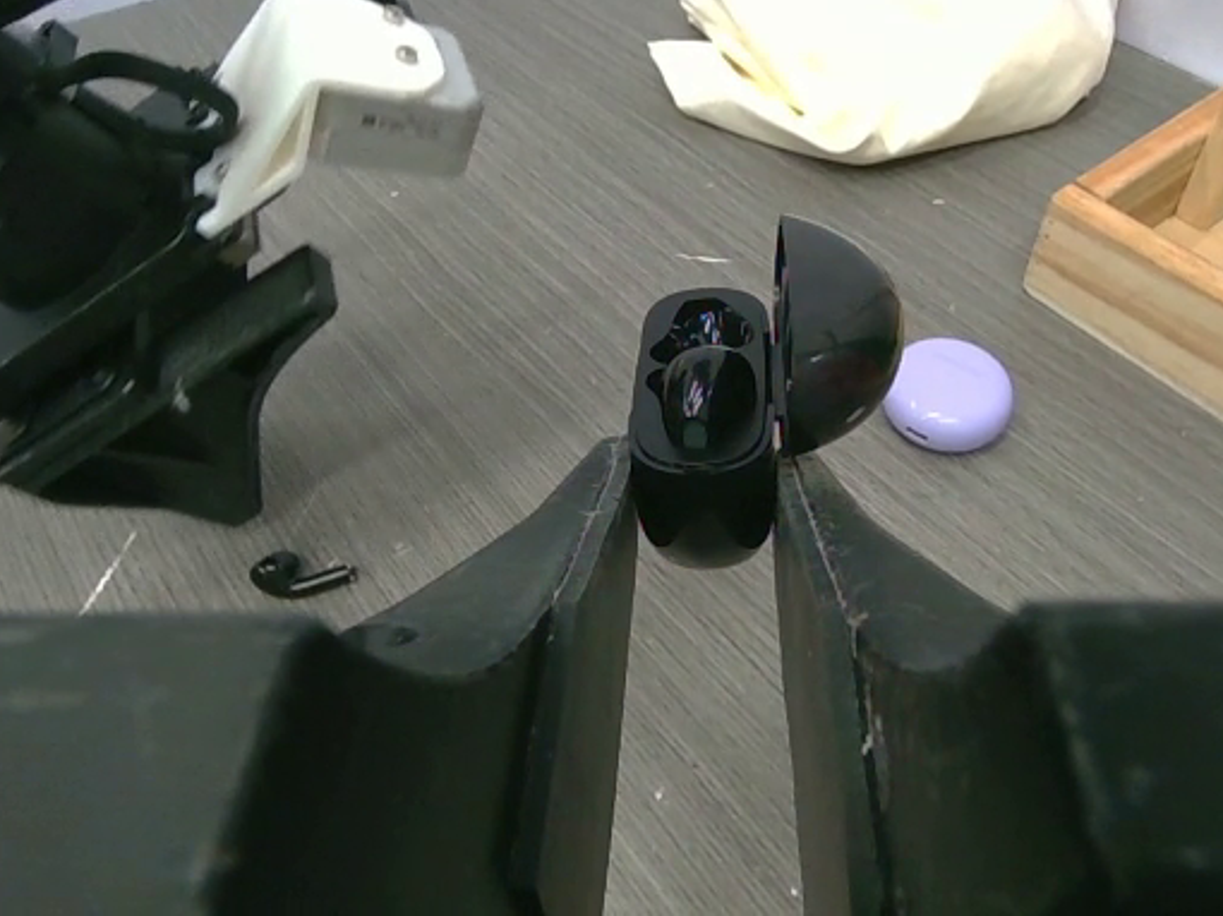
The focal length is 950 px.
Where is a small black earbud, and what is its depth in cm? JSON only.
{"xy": [276, 574], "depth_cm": 30.7}
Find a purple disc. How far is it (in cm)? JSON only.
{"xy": [953, 389], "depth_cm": 34.9}
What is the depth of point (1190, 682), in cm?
3.2
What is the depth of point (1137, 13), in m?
0.592
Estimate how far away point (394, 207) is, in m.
0.453
